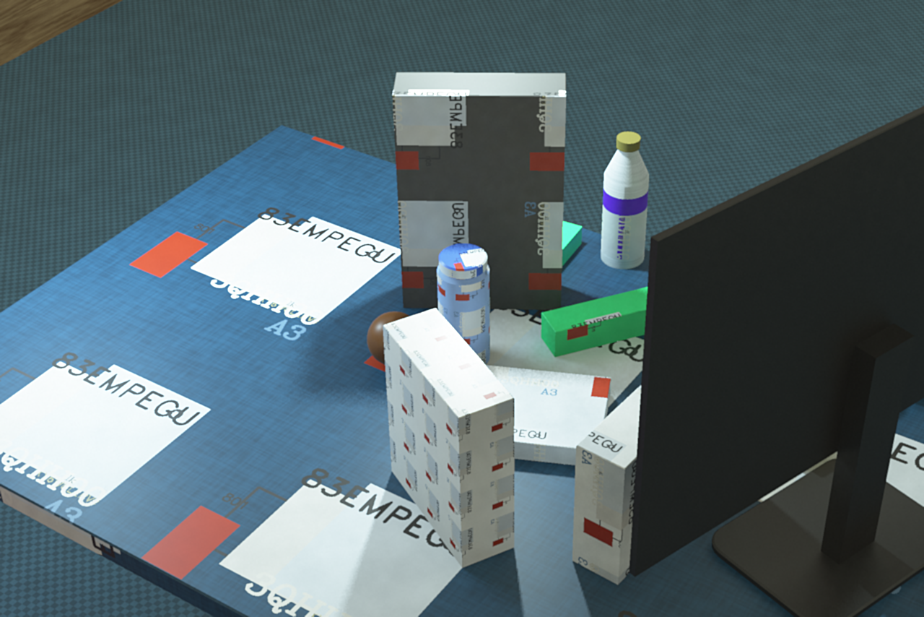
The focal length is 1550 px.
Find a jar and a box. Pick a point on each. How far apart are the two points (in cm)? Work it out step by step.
Jar: at (466, 295), depth ≈ 179.7 cm
Box: at (481, 180), depth ≈ 186.1 cm
Offset in the image plane ≈ 13.9 cm
Depth offset = 186.1 - 179.7 = 6.4 cm
Straight-line distance = √(offset in the image plane² + depth offset²) = √(13.9² + 6.4²) = 15.3 cm
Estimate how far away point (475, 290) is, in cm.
179.6
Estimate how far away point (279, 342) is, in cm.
192.6
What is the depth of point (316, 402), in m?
1.832
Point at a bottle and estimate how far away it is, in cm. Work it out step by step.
Pixel: (624, 205)
Edges: (603, 199), (646, 201)
Size in the image = √((646 - 603)² + (201 - 199)²) = 43 px
Physical size ≈ 5.5 cm
Depth = focal length · physical size / size in the image = 1550 · 5.5 / 43 = 198.3 cm
